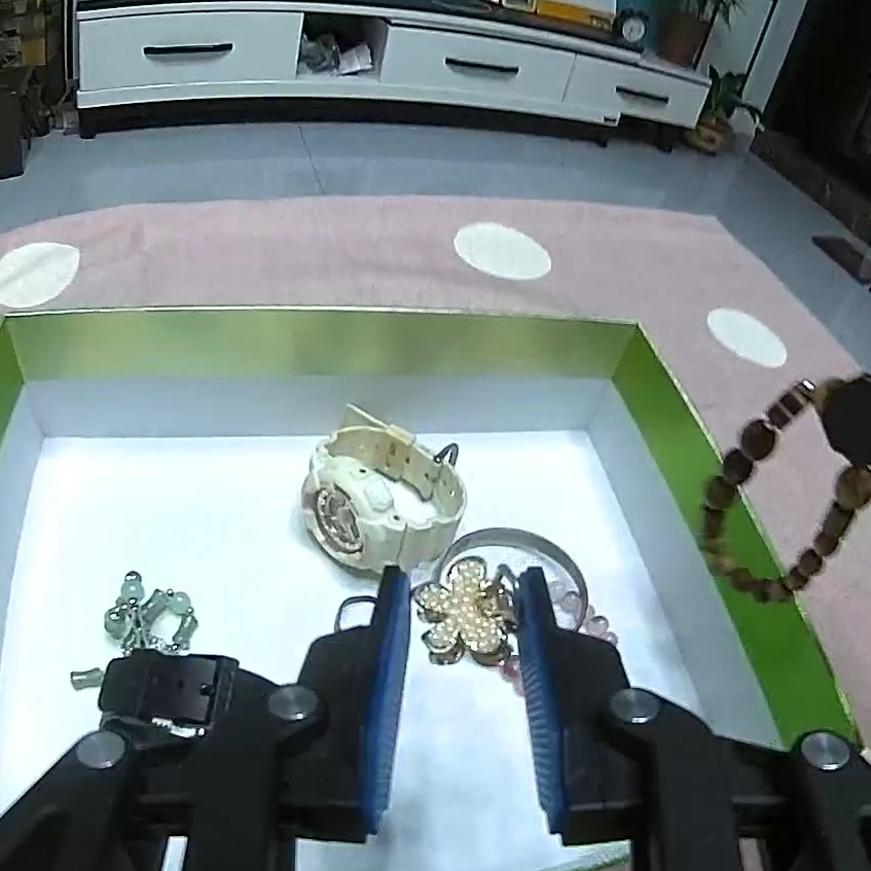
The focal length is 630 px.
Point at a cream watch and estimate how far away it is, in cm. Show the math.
Location: (354, 511)
Edge pixels: (308, 471), (456, 528)
Apparent span = √((456 − 308)² + (528 − 471)²) = 159 px
Real span ≈ 5.9 cm
Distance from the camera = focal length × real span / apparent span = 630 × 5.9 / 159 = 23.4 cm
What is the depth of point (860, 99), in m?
2.155
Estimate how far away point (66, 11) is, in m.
1.179
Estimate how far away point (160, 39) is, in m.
1.255
